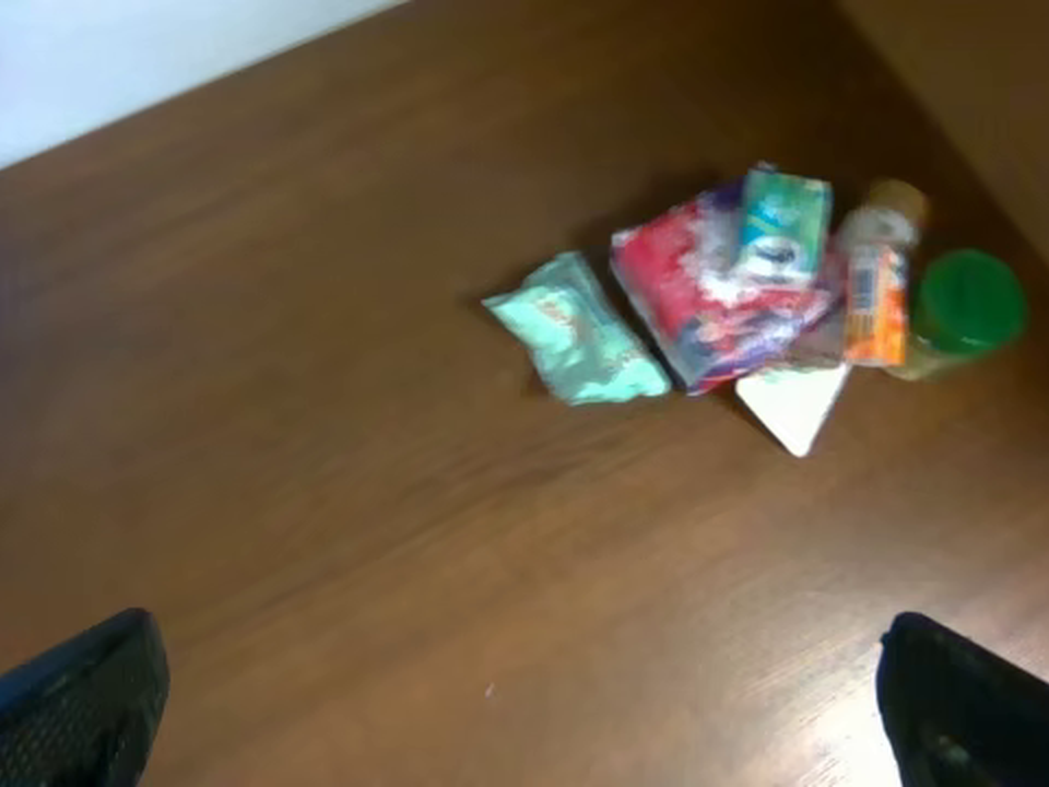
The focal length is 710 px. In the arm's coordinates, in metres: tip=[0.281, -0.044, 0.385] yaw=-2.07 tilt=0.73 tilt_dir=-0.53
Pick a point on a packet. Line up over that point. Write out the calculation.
Packet: at (595, 363)
Going straight down, the gripper lands at: (500, 618)
Error right in the picture ≈ 0.063 m
Error up in the picture ≈ 0.168 m
Picture right, in the arm's axes = (cos(yaw), sin(yaw)) = (cos(-2.07), sin(-2.07)) = (-0.479, -0.878)
Picture up, in the arm's axes = (-sin(yaw), cos(yaw)) = (0.878, -0.479)
Move = error right · picture right + error up · picture up = 0.063 · (-0.479, -0.878) + 0.168 · (0.878, -0.479) = (0.117, -0.136) m
New position = tip + move = (0.281, -0.044) + (0.117, -0.136) = (0.398, -0.180) m
Length of the move = √(0.117² + (-0.136)²) = 0.179 m
Lined up already (within 0.02 m)? 0.179 ≥ 0.02, so no
